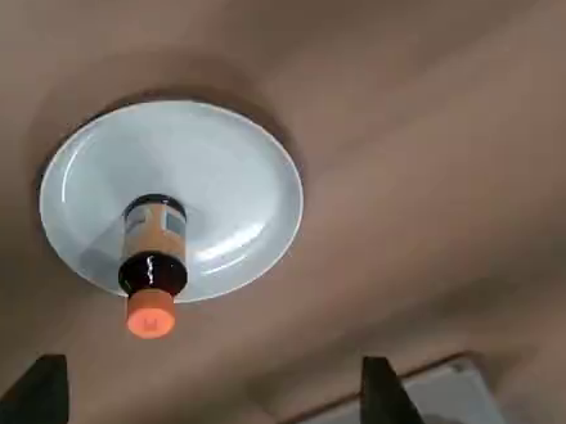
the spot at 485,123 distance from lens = 0.374 m
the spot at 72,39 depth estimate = 0.277 m
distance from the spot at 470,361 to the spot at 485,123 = 0.310 m
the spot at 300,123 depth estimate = 0.344 m
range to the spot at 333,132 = 0.355 m
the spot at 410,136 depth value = 0.369 m
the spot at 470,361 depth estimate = 0.572 m
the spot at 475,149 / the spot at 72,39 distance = 0.294 m
